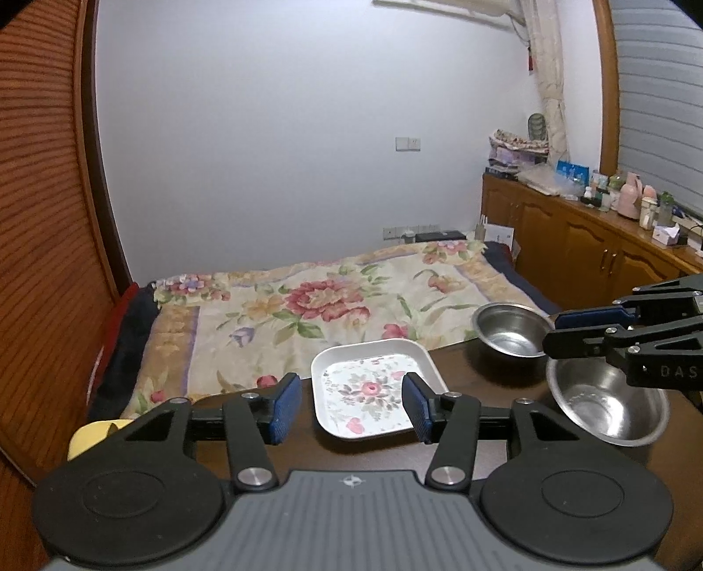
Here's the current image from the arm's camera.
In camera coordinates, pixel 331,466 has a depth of 0.29 m.
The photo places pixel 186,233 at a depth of 1.75 m.
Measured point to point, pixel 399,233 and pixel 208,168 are 1.26 m apart.
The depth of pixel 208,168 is 1.60 m.
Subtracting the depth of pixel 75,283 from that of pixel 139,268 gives 1.12 m.
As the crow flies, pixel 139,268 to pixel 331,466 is 2.04 m.
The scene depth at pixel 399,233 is 2.11 m.
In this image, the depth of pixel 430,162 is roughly 1.90 m.
